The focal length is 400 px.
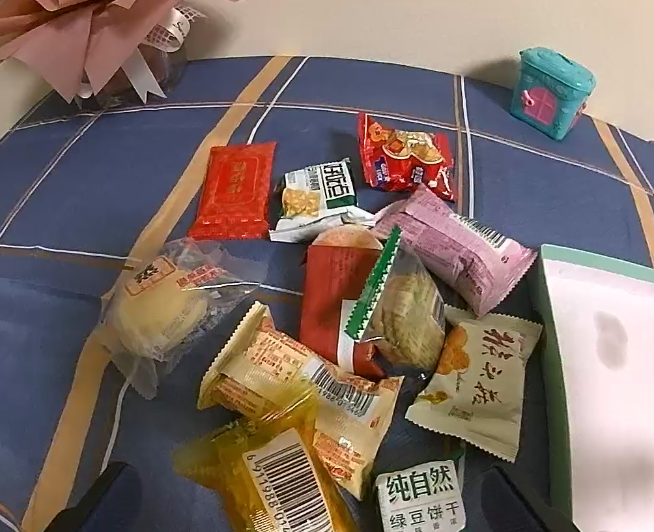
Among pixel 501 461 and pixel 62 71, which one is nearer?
pixel 501 461

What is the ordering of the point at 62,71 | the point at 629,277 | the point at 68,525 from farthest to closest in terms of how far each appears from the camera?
the point at 62,71
the point at 629,277
the point at 68,525

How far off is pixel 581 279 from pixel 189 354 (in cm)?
27.9

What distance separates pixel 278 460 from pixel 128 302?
12.0cm

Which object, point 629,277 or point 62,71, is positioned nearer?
point 629,277

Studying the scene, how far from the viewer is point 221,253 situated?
9.65 inches

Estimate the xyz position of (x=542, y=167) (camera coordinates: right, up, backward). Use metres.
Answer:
(0.210, 0.107, -0.348)

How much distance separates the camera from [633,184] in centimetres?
34.9

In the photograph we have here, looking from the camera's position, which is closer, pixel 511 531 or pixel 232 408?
pixel 511 531

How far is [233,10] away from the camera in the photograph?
45.7 centimetres

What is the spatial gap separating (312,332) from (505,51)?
454 mm

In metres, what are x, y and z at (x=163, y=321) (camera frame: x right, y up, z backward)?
(-0.086, -0.027, -0.196)

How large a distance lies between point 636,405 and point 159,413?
31.1 cm

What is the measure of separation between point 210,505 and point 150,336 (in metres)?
0.095

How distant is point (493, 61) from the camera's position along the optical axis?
0.443 meters

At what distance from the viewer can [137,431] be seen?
19.7 cm

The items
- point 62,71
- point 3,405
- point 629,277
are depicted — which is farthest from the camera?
point 62,71

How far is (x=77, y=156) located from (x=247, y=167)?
0.731ft

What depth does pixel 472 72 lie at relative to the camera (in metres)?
0.462

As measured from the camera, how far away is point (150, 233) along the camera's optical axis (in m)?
0.291

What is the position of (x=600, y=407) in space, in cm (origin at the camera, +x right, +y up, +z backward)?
(17.7, -7.9, -20.2)

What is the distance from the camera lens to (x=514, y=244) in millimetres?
239

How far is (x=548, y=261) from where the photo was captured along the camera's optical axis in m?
0.252
